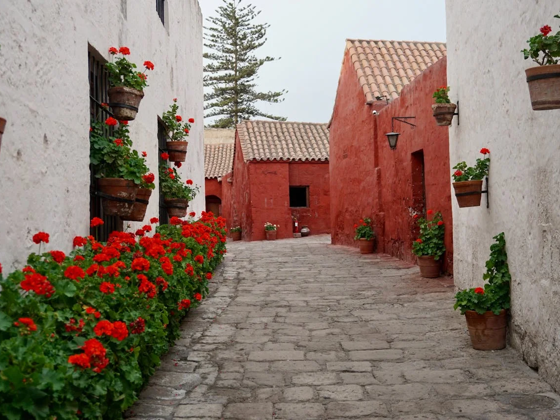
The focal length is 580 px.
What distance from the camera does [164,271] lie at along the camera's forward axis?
469cm

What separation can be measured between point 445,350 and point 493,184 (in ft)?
5.63

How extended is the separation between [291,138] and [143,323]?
21428 mm

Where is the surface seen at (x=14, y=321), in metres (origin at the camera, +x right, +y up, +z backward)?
(-1.20, -0.50, -2.59)

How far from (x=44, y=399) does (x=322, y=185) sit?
69.7ft

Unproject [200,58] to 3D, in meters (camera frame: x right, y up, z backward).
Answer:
(-1.81, 3.45, -13.16)

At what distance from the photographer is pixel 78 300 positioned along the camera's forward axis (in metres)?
3.19

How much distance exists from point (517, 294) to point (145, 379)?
325cm

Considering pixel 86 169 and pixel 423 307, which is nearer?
pixel 86 169

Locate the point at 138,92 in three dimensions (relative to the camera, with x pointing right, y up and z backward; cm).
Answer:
(-145, 120, -588)

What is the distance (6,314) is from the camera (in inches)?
101

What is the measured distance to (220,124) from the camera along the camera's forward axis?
36.8 m

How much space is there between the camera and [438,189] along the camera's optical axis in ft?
32.7

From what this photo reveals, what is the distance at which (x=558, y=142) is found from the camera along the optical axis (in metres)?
4.08

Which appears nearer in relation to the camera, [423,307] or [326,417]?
[326,417]

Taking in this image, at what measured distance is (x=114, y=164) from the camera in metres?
5.55

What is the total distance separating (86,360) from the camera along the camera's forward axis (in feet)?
8.41

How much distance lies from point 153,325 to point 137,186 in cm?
186

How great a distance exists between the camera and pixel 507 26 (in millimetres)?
5190

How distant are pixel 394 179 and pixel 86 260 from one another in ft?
32.1

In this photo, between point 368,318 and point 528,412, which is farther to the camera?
point 368,318

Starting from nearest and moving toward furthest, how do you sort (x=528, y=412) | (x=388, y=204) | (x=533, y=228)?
(x=528, y=412) → (x=533, y=228) → (x=388, y=204)

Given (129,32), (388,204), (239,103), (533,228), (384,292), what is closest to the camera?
(533,228)
